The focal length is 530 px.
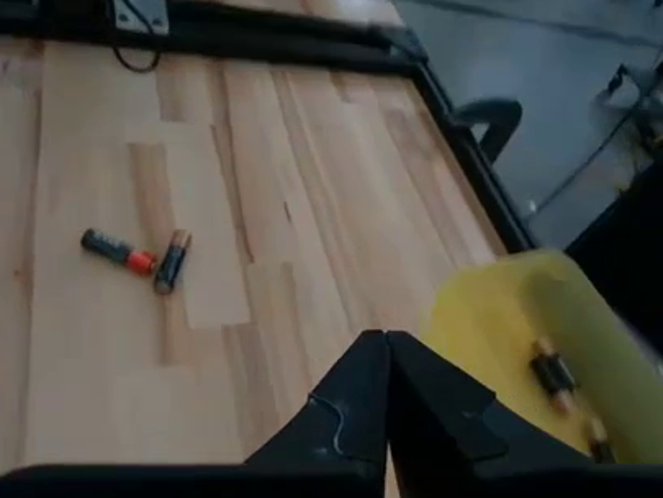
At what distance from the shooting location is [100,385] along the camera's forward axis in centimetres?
30.6

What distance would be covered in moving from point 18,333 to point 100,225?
0.095 m

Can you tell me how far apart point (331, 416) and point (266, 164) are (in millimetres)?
413

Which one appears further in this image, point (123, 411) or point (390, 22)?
point (390, 22)

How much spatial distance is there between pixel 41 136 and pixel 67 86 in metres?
0.067

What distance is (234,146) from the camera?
0.468 meters

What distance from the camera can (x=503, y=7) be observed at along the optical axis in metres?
3.155

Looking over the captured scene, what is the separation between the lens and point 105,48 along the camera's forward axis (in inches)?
19.62

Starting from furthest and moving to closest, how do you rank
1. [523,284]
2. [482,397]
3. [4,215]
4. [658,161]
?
[658,161] > [523,284] > [4,215] > [482,397]

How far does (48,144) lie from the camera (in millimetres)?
405

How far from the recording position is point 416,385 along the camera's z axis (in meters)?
0.078

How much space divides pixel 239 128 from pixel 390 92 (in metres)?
0.201

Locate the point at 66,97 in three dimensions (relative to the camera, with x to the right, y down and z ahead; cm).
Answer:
(-22.1, -12.6, 44.3)

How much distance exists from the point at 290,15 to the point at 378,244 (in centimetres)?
30.7

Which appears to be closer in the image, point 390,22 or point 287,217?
point 287,217

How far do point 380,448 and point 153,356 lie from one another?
294mm

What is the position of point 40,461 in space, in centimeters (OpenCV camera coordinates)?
(-15.3, 11.1, 27.3)

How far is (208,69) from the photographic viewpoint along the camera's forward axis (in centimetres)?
52.6

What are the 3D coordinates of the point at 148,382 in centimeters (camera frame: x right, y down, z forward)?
(-11.0, 8.0, 31.6)

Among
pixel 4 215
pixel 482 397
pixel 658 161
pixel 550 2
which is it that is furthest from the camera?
pixel 550 2

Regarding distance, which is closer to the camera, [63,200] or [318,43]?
[63,200]

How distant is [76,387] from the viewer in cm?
30.1

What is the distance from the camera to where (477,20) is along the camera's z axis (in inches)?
115.50
